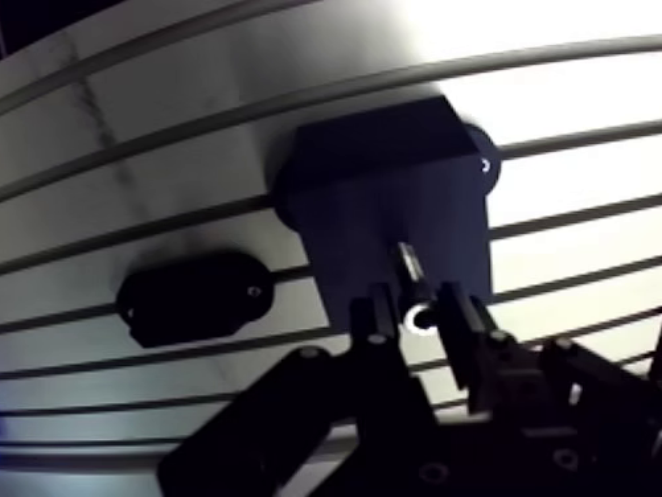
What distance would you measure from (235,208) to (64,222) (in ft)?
0.354

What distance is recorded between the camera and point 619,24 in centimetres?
20.9

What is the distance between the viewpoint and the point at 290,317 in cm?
31.8

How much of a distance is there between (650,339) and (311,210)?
30.9 cm

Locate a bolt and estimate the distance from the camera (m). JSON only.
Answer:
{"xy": [407, 271], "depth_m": 0.187}

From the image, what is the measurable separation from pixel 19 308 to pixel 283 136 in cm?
23.5

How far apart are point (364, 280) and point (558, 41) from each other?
0.152 metres

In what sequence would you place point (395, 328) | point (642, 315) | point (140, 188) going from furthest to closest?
point (642, 315) → point (140, 188) → point (395, 328)

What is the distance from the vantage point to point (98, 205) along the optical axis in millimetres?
269

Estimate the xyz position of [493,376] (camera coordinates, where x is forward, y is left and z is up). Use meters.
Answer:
(0.117, -0.040, -0.031)

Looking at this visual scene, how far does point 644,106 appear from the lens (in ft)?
0.766

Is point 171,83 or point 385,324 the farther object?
point 171,83

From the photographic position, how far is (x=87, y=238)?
0.957 ft

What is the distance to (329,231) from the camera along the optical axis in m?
0.198

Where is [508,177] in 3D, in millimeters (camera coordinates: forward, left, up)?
(261, -96, 38)

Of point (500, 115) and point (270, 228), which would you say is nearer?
point (500, 115)

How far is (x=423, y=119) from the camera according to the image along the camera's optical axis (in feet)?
0.708

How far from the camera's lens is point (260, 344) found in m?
0.335
